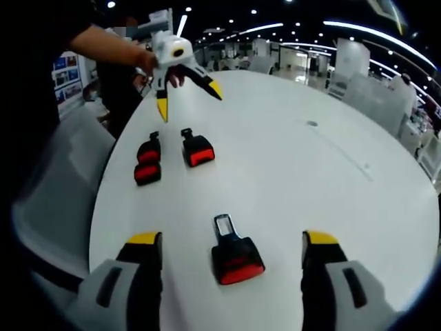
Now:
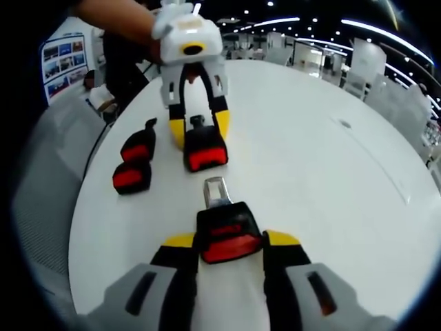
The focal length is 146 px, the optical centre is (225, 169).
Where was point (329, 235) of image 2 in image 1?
[288, 202]
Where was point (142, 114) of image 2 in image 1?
[144, 128]
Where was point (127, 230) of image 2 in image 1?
[146, 208]
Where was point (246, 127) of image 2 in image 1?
[228, 134]
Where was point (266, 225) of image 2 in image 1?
[240, 195]
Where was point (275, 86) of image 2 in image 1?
[256, 96]
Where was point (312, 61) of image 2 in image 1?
[298, 64]
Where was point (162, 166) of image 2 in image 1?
[168, 165]
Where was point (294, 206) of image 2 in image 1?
[260, 183]
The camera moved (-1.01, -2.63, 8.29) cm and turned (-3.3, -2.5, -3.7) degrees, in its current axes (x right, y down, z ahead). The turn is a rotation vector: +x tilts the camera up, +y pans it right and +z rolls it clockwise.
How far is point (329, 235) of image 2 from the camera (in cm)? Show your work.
In image 1: (288, 202)
Lens distortion: too large to triangulate
Depth by eye ~ 11.3 cm
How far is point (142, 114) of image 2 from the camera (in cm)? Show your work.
In image 1: (144, 128)
Lens distortion: too large to triangulate
Depth by eye ~ 33.2 cm
